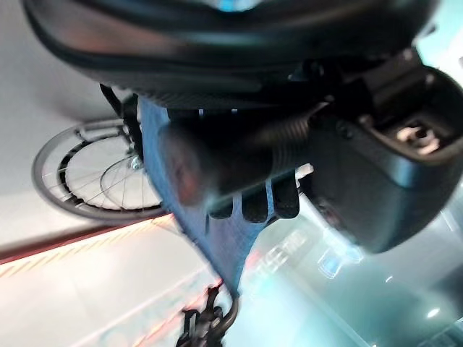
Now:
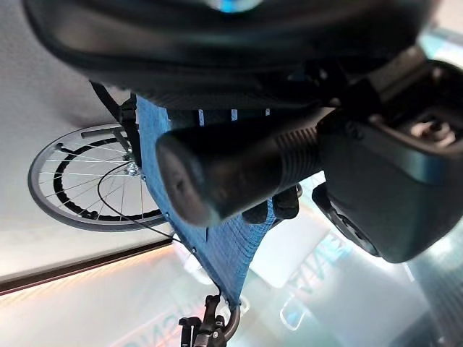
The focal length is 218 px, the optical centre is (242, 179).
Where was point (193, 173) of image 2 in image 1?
moved
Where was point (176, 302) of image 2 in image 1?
hidden
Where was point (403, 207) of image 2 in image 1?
on the gripper
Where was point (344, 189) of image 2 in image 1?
on the gripper
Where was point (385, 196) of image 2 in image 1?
on the gripper
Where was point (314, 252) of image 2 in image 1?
hidden
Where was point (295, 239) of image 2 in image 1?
hidden
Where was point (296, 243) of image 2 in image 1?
hidden
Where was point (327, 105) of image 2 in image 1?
on the gripper
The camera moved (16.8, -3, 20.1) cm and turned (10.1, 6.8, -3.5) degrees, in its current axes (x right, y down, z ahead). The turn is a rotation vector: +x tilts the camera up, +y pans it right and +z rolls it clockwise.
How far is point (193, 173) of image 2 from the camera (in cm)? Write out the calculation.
In image 1: it moved, so can't triangulate
Depth by eye ≈ 6.7 cm
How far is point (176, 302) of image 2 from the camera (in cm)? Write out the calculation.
In image 1: hidden, so can't triangulate
Depth by eye ≈ 115.2 cm
